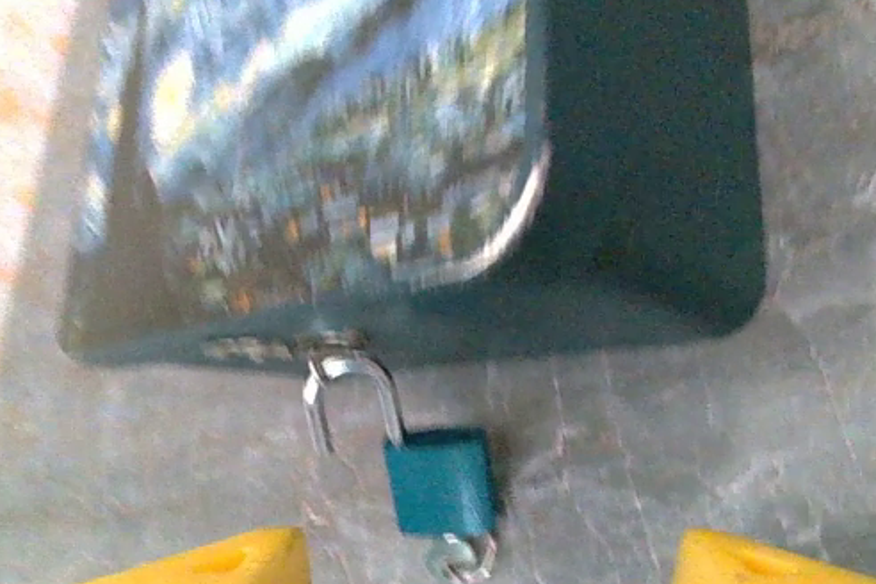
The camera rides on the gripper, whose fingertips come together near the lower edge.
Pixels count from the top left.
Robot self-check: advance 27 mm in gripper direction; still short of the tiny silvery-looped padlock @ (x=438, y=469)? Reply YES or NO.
YES

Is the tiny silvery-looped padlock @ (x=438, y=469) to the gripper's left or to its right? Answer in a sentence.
The side of the gripper that the tiny silvery-looped padlock @ (x=438, y=469) is on is the left.

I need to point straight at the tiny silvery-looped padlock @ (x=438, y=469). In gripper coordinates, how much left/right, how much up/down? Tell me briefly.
It's 13 mm to the left and 34 mm down.

